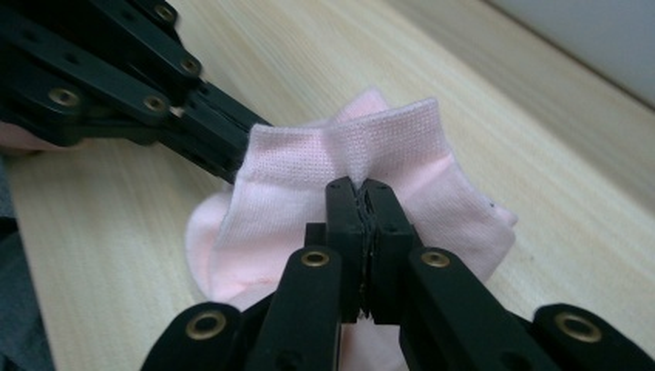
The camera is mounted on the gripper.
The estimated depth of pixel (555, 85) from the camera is 16 cm.
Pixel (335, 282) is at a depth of 6 cm.
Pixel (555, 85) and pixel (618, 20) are 3 cm apart.
